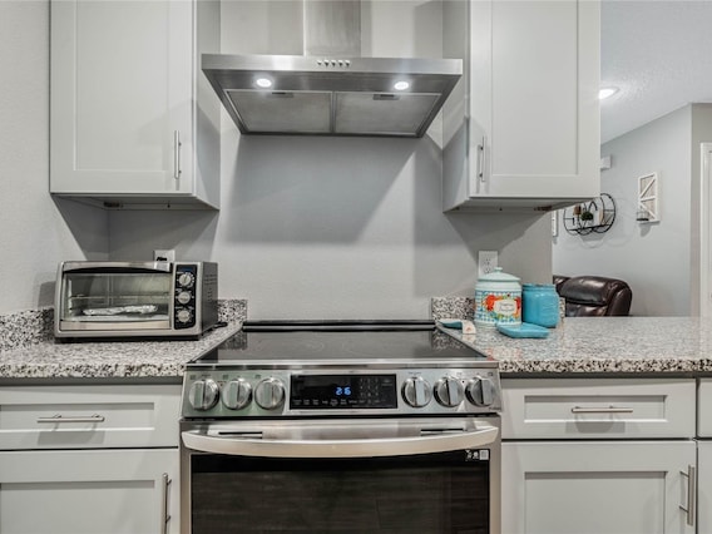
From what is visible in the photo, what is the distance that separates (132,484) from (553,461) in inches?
43.5

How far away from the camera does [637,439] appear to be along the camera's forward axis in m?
1.10

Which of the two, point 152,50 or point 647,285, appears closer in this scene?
point 152,50

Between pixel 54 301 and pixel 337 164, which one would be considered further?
pixel 337 164

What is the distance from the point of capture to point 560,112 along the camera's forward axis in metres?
1.47

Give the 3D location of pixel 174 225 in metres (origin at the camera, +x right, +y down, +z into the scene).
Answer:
(-0.79, -0.18, 1.75)

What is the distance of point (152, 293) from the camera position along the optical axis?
1.39m

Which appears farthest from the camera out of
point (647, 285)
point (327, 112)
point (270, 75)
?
point (647, 285)

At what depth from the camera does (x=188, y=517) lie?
3.29ft

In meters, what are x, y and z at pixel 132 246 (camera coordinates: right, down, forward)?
(-0.97, -0.09, 1.75)

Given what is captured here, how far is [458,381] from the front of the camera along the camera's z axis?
1.04m

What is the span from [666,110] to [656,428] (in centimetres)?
399

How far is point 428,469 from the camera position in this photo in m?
1.02

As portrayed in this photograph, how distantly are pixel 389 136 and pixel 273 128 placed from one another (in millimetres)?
500

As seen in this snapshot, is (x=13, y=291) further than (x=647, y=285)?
No

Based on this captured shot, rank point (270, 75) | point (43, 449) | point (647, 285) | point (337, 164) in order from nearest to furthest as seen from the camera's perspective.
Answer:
1. point (43, 449)
2. point (270, 75)
3. point (337, 164)
4. point (647, 285)

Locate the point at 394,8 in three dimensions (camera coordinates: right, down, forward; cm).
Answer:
(17, -114, 177)

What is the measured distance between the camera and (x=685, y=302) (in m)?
3.65

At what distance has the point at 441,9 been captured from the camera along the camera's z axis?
1.79 meters

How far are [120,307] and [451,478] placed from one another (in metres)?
1.18

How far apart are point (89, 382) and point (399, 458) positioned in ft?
2.68

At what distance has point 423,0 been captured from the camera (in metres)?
1.78

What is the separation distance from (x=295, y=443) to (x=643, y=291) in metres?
4.44
